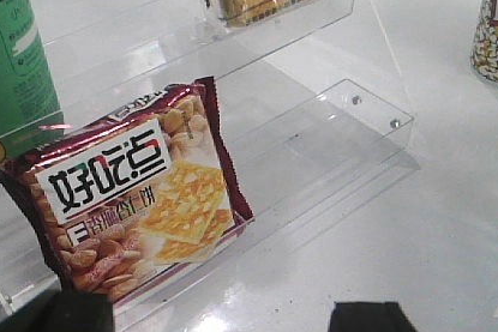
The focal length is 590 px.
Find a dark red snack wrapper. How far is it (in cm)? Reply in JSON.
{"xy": [132, 198], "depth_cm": 35.7}
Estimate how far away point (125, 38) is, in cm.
65.6
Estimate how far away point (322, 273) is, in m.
0.423
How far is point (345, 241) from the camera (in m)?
0.443
